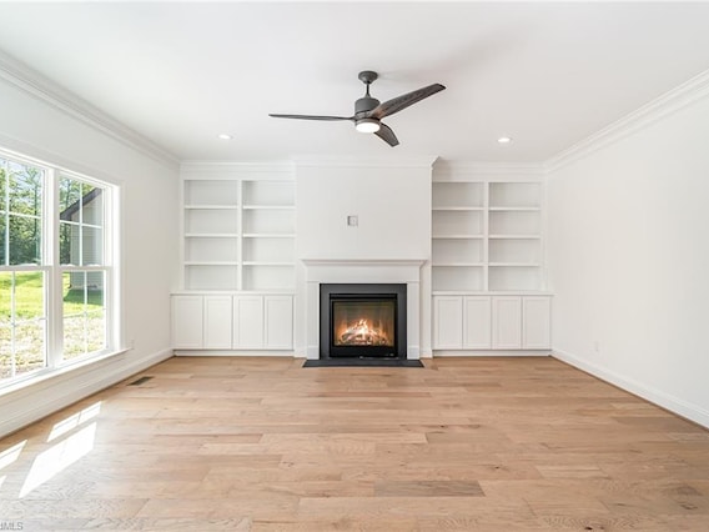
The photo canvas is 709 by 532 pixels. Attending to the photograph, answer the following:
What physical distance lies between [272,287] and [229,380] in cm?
159

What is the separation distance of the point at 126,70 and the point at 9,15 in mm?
606

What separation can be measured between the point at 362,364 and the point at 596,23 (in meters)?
3.69

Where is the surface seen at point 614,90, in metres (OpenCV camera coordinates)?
(2.00, -1.34, 2.68)

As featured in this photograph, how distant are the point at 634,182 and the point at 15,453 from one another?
5133 mm

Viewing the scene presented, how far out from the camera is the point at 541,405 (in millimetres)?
3003

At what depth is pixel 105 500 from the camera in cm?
186

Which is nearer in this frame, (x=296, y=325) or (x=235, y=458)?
(x=235, y=458)

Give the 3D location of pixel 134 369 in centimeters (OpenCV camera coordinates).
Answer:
(-236, 111, 398)

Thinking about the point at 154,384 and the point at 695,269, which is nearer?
the point at 695,269

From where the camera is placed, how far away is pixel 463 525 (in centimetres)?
163

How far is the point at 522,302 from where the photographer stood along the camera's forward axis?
467 centimetres

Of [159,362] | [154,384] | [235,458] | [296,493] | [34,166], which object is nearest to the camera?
[296,493]

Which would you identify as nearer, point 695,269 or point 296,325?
point 695,269

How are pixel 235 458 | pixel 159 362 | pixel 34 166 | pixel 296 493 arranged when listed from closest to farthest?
pixel 296 493 → pixel 235 458 → pixel 34 166 → pixel 159 362

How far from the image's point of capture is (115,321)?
3744 millimetres

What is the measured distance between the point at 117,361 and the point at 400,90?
3.70 metres

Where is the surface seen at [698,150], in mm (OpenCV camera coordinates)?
(2568, -862, 2588)

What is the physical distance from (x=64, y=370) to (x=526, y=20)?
4102 millimetres

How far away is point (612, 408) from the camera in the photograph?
2903 millimetres

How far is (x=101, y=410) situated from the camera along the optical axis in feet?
9.86

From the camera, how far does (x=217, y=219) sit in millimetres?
5139

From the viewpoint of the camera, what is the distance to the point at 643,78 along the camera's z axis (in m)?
2.50
